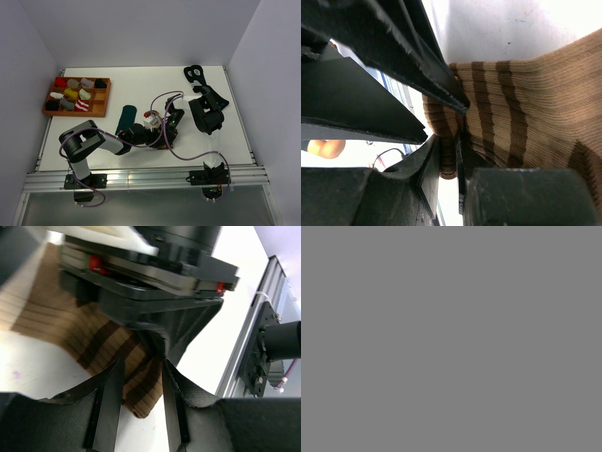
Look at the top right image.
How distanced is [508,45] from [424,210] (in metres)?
0.08

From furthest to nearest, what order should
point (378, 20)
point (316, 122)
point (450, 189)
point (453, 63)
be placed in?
point (450, 189) → point (453, 63) → point (316, 122) → point (378, 20)

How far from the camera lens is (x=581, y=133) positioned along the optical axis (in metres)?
0.07

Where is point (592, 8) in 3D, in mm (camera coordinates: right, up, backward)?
(46, 35, -62)

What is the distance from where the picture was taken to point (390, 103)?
110 mm

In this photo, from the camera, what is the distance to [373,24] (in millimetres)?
49

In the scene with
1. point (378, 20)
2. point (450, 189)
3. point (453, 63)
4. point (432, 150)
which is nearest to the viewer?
point (378, 20)

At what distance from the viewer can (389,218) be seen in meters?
0.04

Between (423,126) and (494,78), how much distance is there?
0.06 meters

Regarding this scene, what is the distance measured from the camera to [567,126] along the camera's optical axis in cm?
6.9

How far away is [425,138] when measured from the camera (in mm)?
116

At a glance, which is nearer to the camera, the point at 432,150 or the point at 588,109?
the point at 588,109

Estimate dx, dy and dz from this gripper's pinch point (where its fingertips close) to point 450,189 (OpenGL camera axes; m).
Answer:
(-0.001, -0.080, -0.083)

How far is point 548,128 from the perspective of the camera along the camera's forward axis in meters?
0.08

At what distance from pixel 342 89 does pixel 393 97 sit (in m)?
0.03

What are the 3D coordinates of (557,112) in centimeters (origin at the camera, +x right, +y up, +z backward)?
(3.9, 0.0, -6.9)

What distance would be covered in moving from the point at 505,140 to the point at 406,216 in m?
0.07

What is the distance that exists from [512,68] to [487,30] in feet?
0.10

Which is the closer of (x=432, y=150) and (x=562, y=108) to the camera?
(x=562, y=108)

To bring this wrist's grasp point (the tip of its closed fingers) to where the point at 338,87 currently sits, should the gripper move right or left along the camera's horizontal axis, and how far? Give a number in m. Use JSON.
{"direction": "left", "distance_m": 0.049}

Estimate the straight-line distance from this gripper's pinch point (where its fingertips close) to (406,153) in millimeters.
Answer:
203

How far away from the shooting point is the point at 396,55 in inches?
2.35

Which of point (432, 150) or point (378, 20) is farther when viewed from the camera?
point (432, 150)

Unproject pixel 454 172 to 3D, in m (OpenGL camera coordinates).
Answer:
(0.000, -0.043, -0.133)

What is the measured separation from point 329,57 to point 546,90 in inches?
4.24

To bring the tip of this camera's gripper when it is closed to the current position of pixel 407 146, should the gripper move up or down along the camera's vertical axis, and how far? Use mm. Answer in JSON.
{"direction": "down", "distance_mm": 41}

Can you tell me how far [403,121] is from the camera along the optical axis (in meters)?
0.11
